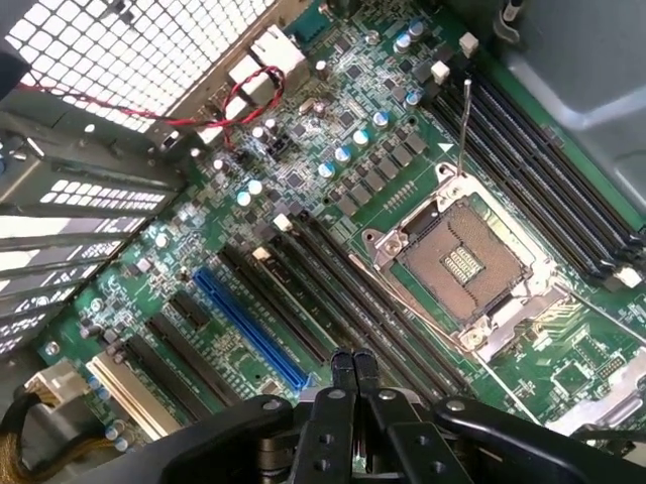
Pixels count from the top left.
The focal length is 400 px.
What depth would a depth sensor at the camera report for the open processor socket located at x=463, y=256? Give it in cm. Number only. 22.7
Tell me how far into the scene the spot at pixel x=249, y=70 sits, measured from the camera. Give it in cm. Number only. 20.3
If you measured straight from the spot at pixel x=450, y=87 to the open processor socket located at x=463, y=256 with a ruler, what would you get? Give it in cm. Number only. 9.5
